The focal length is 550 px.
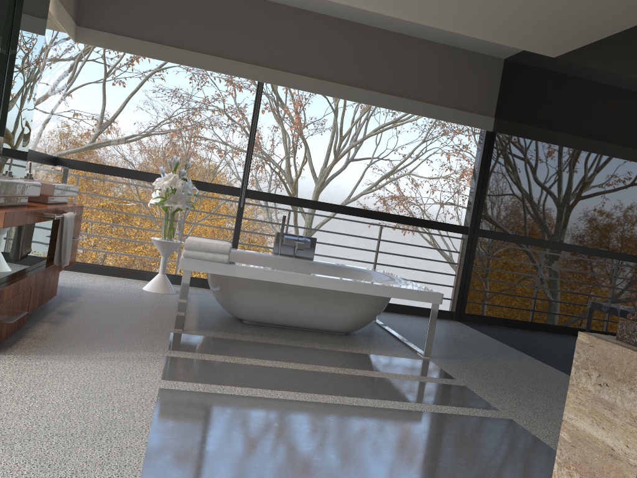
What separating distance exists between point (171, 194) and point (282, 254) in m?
1.17

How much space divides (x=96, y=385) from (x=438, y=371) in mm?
2274

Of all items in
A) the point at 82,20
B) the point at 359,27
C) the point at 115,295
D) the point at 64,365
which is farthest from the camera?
the point at 359,27

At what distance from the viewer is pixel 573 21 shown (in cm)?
438

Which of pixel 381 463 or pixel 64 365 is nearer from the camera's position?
pixel 381 463

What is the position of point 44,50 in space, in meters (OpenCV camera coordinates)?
(-7.17, -4.78, 14.44)

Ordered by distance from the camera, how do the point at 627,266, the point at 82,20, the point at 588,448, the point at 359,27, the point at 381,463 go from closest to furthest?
the point at 588,448 → the point at 381,463 → the point at 627,266 → the point at 82,20 → the point at 359,27

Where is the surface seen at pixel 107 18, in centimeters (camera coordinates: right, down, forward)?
(-203, -206, 529)

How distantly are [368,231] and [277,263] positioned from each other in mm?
2911

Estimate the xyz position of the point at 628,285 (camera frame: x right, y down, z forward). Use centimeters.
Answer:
(222, 38, 395)

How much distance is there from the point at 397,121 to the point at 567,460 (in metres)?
18.1

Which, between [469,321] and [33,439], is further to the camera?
[469,321]

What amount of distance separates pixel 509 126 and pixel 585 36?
4.38 ft

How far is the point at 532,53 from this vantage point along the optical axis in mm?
5634

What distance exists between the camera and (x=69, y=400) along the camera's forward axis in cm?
232

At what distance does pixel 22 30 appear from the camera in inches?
148

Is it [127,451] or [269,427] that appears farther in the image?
[269,427]

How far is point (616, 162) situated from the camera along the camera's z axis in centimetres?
426

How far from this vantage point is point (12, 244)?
3007 mm

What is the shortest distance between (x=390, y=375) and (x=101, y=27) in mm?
4222

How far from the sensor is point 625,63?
14.2 ft

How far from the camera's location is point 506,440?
2.69 meters

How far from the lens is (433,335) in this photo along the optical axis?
418cm
